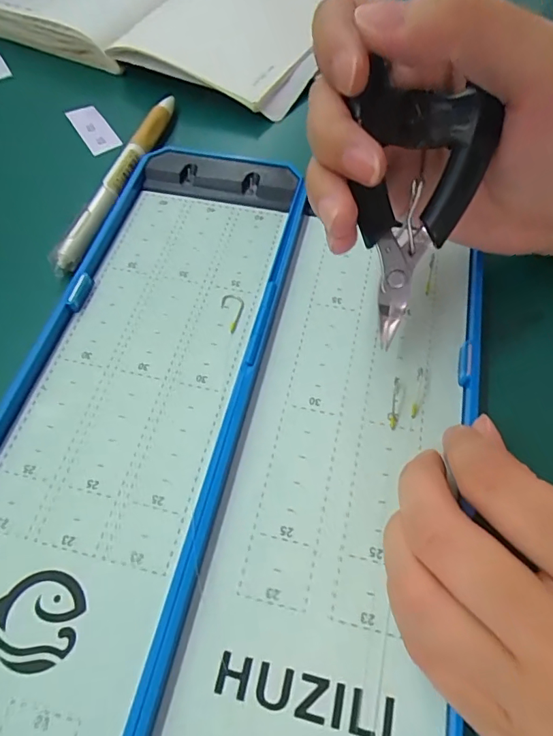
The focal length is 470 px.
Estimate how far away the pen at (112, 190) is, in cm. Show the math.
Opposite edges: (172, 95), (57, 271)
True span across the view ≈ 11.3 cm
Apparent span = √((172 − 57)² + (271 − 95)²) = 210 px
Depth = focal length × true span ÷ apparent span = 470 × 11.3 ÷ 210 = 25.3 cm
